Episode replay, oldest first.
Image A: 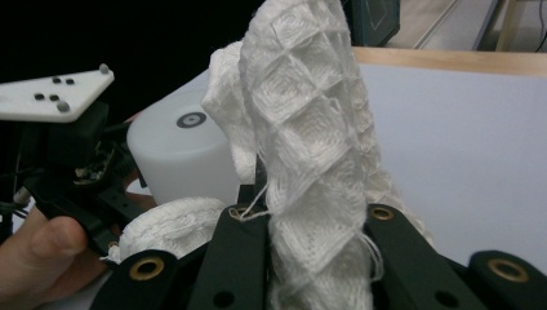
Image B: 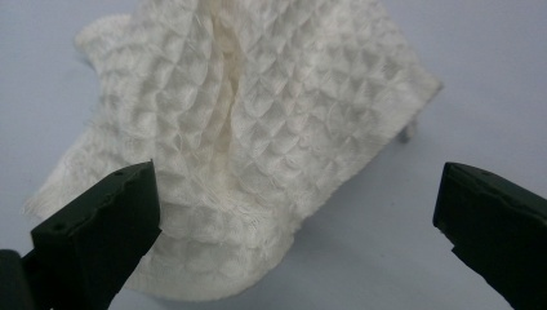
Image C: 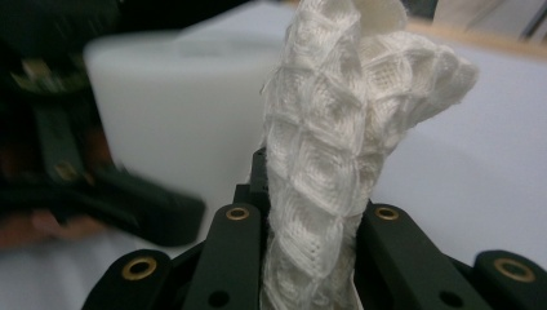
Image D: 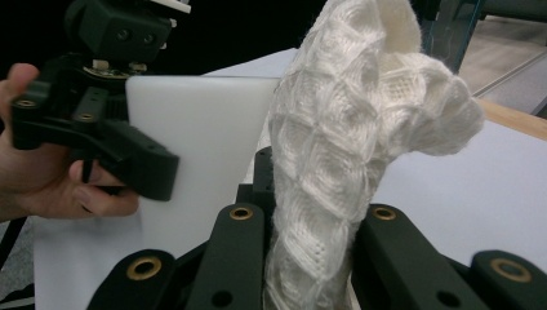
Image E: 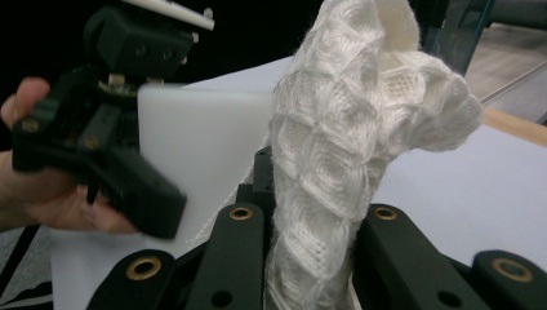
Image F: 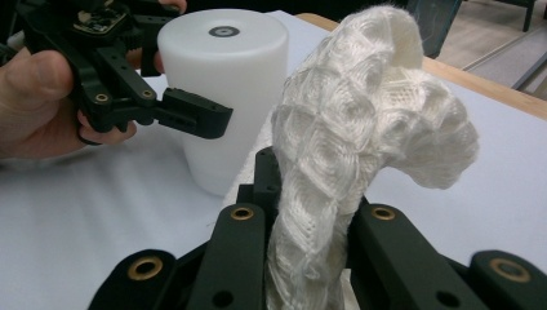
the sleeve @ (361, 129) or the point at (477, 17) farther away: The point at (477, 17).
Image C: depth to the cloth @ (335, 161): 6.6cm.
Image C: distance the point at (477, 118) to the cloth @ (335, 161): 23.0cm.
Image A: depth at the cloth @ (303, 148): 6.6cm.
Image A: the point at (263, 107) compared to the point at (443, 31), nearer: The point at (263, 107).
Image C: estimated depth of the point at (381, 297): 6.3cm.
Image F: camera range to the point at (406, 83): 7.5cm.
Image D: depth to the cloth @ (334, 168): 6.5cm.
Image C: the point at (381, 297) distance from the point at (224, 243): 3.8cm.
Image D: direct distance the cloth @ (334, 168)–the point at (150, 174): 11.7cm.
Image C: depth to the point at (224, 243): 6.5cm.
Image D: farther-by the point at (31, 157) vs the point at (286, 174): 11.9cm.
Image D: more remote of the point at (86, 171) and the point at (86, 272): The point at (86, 272).
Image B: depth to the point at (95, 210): 6.0cm.
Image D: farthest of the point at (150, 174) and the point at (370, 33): The point at (150, 174).
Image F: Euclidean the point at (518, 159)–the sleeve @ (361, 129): 29.3cm.
